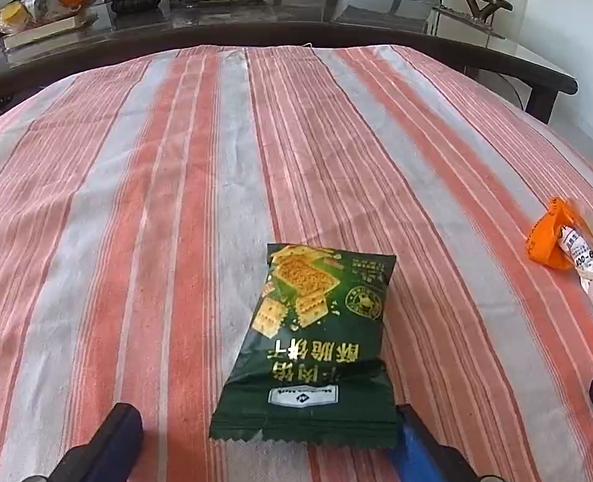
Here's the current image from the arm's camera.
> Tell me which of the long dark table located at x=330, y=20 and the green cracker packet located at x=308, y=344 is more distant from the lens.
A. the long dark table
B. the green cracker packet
A
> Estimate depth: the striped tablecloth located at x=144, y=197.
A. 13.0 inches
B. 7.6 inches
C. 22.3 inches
B
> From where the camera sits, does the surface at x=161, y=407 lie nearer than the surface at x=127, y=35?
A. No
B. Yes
B
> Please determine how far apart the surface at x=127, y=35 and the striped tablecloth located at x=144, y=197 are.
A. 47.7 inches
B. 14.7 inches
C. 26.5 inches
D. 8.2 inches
B
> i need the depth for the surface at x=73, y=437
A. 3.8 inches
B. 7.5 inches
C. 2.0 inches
A
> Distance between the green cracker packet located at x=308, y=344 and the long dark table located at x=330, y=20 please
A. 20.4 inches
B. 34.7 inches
A
